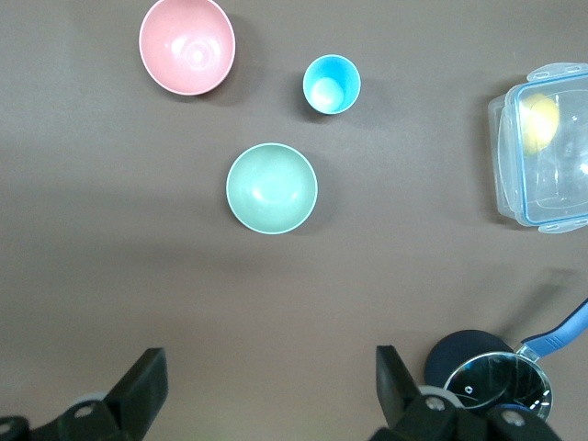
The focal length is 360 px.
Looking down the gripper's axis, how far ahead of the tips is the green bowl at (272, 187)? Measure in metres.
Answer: 0.421
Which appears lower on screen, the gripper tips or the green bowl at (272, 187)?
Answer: the gripper tips
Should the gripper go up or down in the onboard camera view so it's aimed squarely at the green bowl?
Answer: up
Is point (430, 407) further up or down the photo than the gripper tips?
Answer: down
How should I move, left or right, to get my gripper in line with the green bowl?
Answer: left
